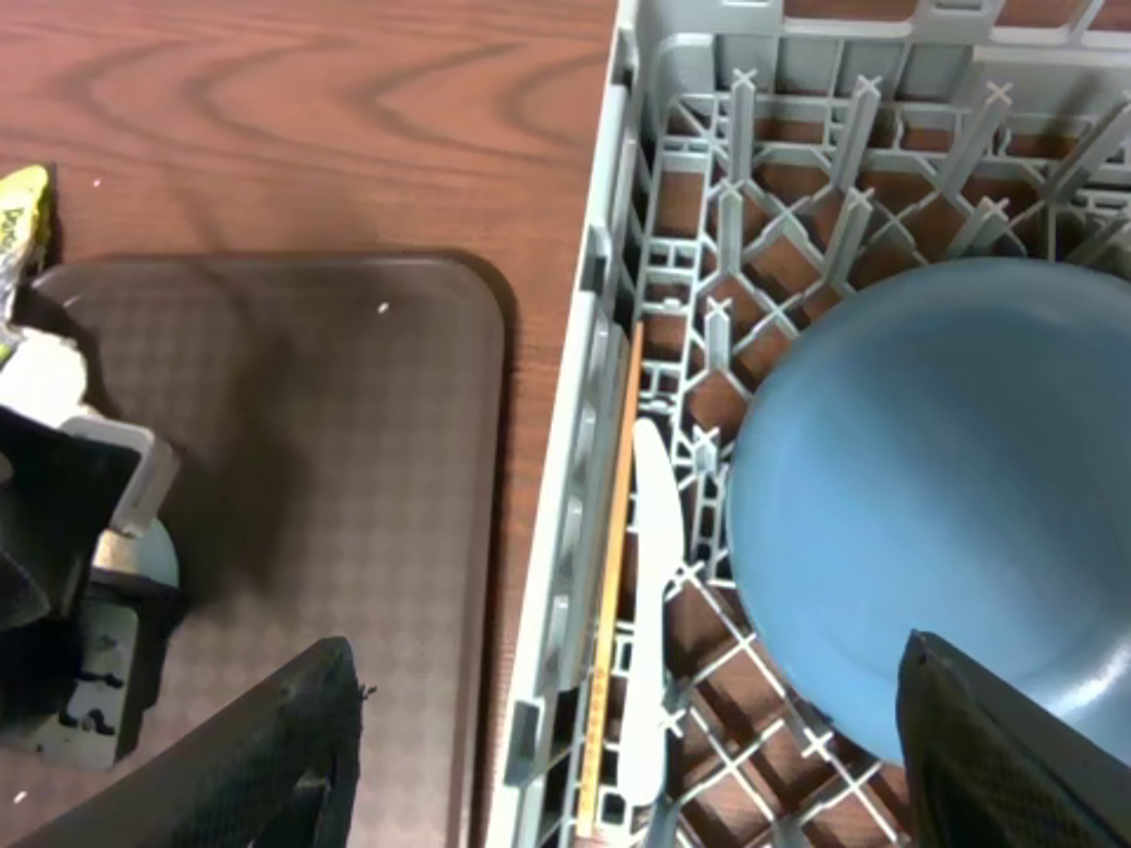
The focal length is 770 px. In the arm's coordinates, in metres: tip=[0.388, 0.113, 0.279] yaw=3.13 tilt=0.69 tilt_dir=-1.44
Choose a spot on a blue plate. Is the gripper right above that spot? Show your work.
Blue plate: pixel (1021, 481)
Spot straight below the gripper: (701, 639)
Error right in the picture ≈ 0.104 m
Error up in the picture ≈ 0.052 m
Picture right, in the arm's axes = (cos(yaw), sin(yaw)) = (cos(3.13), sin(3.13)) = (-1.000, 0.012)
Picture up, in the arm's axes = (-sin(yaw), cos(yaw)) = (-0.012, -1.000)
Move = error right · picture right + error up · picture up = 0.104 · (-1.000, 0.012) + 0.052 · (-0.012, -1.000) = (-0.105, -0.051) m
New position = tip + move = (0.388, 0.113) + (-0.105, -0.051) = (0.283, 0.062) m
Length of the move = √((-0.105)² + (-0.051)²) = 0.117 m
Lined up (within 0.02 m)? 0.117 ≥ 0.02, so no
